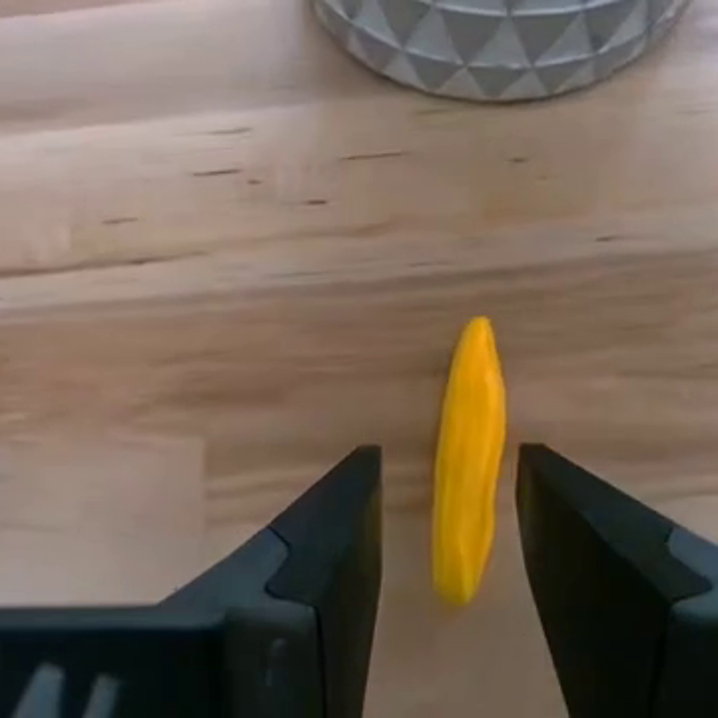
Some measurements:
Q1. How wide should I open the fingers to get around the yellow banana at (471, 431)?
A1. 14mm.

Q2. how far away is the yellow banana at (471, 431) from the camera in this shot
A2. 148mm.

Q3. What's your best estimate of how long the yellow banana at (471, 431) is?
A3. 67mm.

